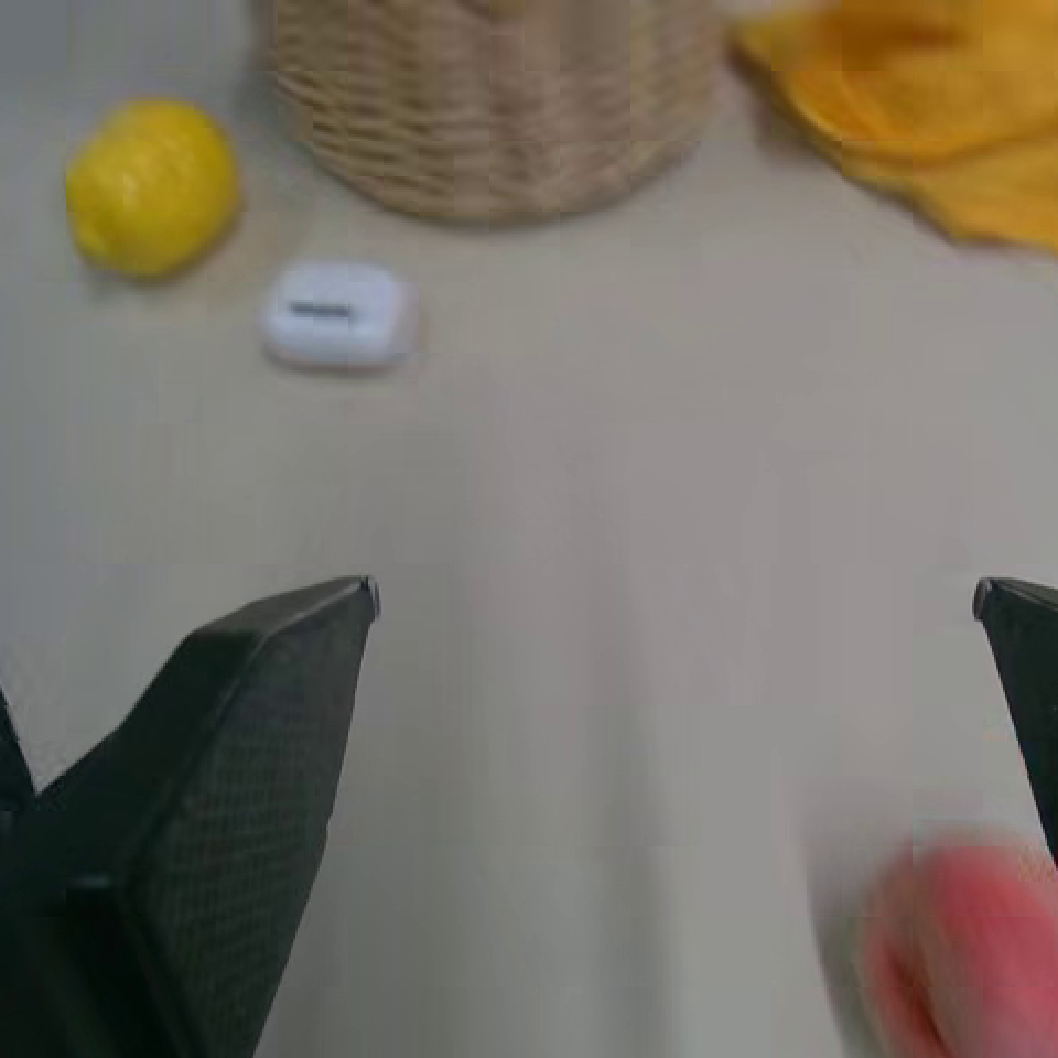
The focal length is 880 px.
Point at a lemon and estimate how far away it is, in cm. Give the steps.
Position in the image: (153, 181)
Edges: (90, 261), (213, 120)
Size in pixels = √((213 − 90)² + (261 − 120)²) = 187 px
Real size ≈ 6.8 cm
Distance = focal length × real size ÷ size in pixels = 880 × 6.8 ÷ 187 = 32.0 cm
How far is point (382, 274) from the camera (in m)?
0.306
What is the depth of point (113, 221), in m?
0.294
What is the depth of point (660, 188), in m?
0.377
